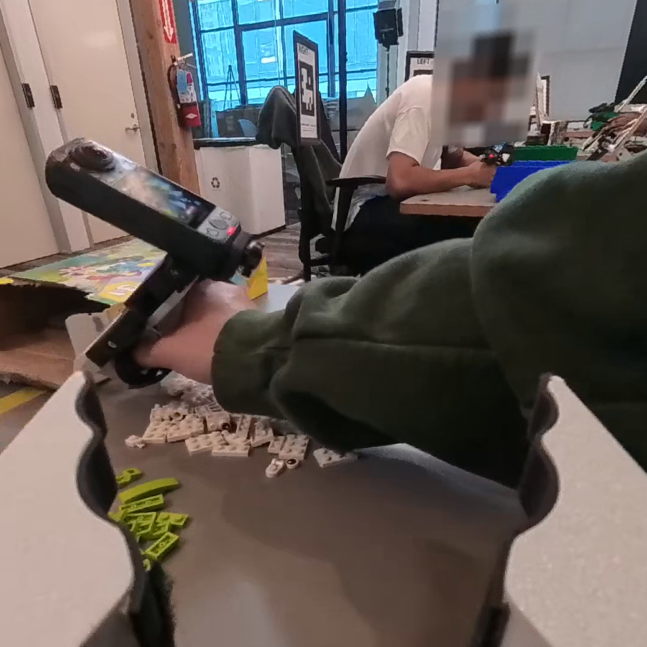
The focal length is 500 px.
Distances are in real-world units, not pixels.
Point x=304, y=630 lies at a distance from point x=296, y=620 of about 0.7 cm.
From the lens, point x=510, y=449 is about 22.8 cm away.
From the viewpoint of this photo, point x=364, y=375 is 24.8 cm away.
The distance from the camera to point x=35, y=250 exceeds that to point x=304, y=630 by 395.0 cm.
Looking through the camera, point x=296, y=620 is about 19.6 cm away.
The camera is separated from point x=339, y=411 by 26.1 cm.
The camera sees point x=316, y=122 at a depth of 196.0 cm.
